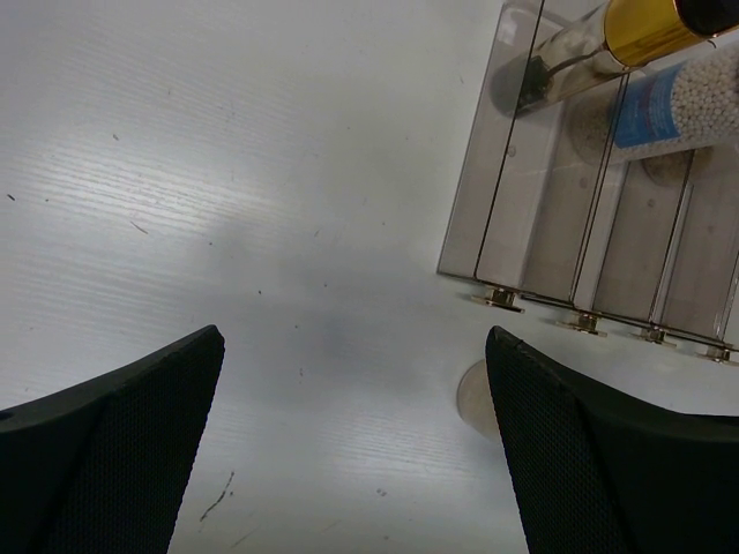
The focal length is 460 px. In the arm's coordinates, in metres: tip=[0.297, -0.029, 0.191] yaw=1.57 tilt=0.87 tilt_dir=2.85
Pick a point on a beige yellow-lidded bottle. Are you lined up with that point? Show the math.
Beige yellow-lidded bottle: pixel (621, 35)
Spot straight below the gripper: (280, 289)
Offset right in the image ≈ 0.168 m
Offset up in the image ≈ 0.145 m
Image right, in the arm's axes = (cos(yaw), sin(yaw)) = (cos(1.57), sin(1.57)) = (0.001, 1.000)
Image up, in the arm's axes = (-sin(yaw), cos(yaw)) = (-1.000, 0.001)
Move = offset right × image right + offset up × image up = 0.168 × (0.001, 1.000) + 0.145 × (-1.000, 0.001) = (-0.145, 0.168) m
Target = tip + move = (0.297, -0.029) + (-0.145, 0.168) = (0.152, 0.139) m
Distance to move = √((-0.145)² + 0.168²) = 0.222 m
Lined up (within 0.02 m)? 0.222 ≥ 0.02, so no
